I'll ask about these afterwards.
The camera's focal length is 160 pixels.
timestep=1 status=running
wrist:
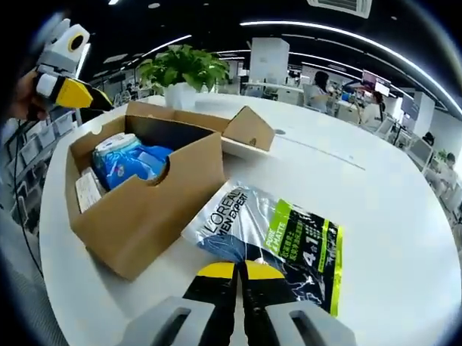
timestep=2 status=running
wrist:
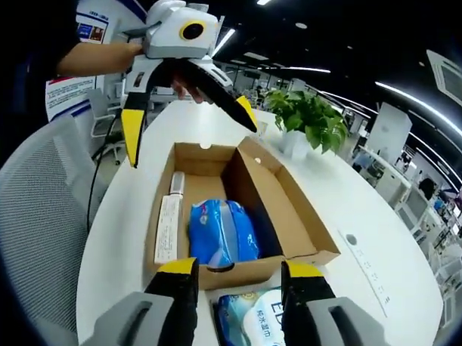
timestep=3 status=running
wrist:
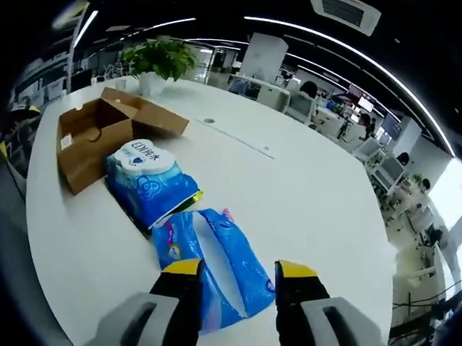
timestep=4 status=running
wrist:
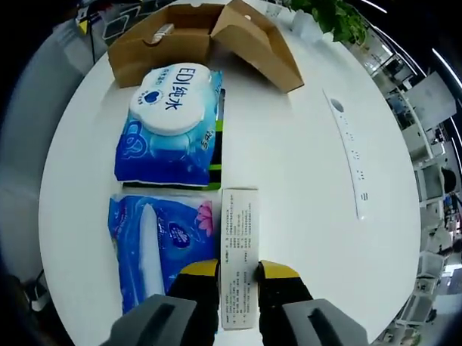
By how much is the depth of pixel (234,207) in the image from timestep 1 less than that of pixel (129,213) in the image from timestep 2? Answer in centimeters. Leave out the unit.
12.9
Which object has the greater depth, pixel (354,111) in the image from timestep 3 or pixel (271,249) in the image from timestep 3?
pixel (354,111) in the image from timestep 3
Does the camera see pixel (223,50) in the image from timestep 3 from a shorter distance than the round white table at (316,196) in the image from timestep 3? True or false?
False
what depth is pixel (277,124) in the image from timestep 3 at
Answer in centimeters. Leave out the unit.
69.3
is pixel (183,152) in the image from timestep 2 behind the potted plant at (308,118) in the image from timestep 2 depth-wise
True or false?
False
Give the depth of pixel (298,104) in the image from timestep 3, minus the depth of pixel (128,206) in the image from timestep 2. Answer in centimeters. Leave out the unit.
165.7
